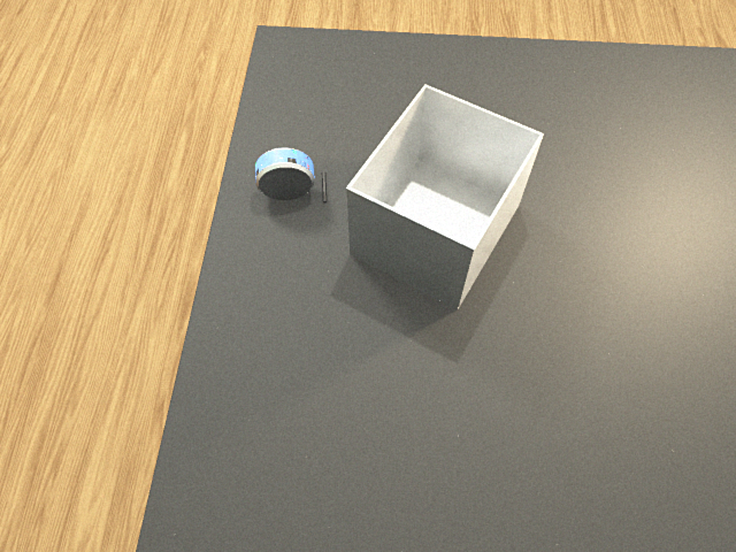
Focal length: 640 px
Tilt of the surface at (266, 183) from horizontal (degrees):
90
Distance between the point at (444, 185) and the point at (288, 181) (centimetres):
23.7
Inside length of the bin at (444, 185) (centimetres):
19.7
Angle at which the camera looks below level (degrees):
60
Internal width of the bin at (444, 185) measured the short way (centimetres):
16.7
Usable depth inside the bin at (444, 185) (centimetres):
15.3
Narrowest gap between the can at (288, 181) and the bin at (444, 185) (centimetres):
9.6
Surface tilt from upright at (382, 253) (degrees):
0
